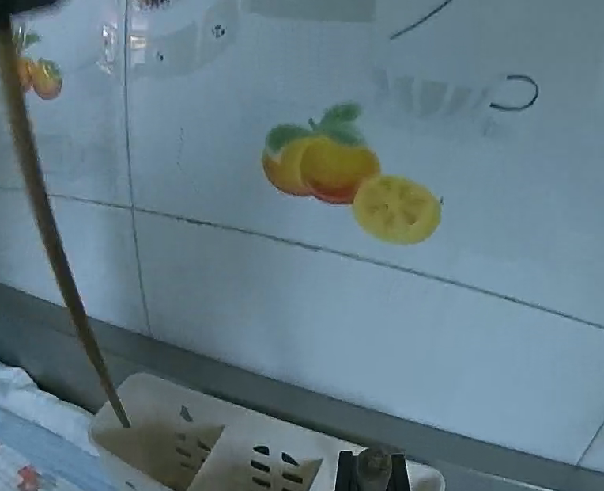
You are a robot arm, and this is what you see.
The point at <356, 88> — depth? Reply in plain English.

The estimated depth of the point at <356, 88> from the camera is 22.8 cm.

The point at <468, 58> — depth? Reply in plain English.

The estimated depth of the point at <468, 58> from the camera is 20.1 cm.

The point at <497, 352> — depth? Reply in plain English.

The estimated depth of the point at <497, 352> from the camera is 25.5 cm.

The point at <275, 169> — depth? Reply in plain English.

The estimated depth of the point at <275, 169> from the camera is 26.4 cm.

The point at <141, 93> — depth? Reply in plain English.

The estimated depth of the point at <141, 93> from the camera is 27.7 cm.

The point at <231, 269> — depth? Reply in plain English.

The estimated depth of the point at <231, 269> from the camera is 30.5 cm.

